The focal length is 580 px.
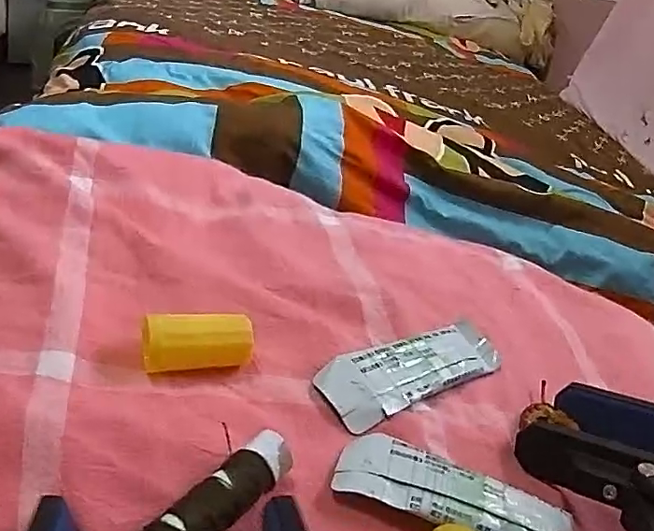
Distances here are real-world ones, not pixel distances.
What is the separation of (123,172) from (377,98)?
709mm

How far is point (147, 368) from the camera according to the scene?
0.142m

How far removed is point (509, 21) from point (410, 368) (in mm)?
2084

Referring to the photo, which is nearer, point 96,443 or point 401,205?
point 96,443

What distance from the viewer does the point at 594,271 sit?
61.8cm

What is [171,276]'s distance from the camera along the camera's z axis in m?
0.178

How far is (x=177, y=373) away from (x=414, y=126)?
0.551 meters

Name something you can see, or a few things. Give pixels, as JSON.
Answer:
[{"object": "brown thread spool", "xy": [187, 521]}]

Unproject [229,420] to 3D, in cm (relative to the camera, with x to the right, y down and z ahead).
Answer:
(-2.4, 3.8, 13.8)

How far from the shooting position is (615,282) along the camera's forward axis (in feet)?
2.058

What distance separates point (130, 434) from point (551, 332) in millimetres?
185

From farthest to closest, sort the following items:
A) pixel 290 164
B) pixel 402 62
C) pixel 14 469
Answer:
pixel 402 62, pixel 290 164, pixel 14 469

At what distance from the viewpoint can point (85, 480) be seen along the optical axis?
110mm

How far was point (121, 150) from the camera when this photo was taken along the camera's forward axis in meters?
0.235

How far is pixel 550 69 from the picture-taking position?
6.394 ft

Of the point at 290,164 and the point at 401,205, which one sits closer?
the point at 290,164

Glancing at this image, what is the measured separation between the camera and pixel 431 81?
1173 millimetres

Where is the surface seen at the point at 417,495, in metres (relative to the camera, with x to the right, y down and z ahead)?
(0.024, 0.053, 0.131)
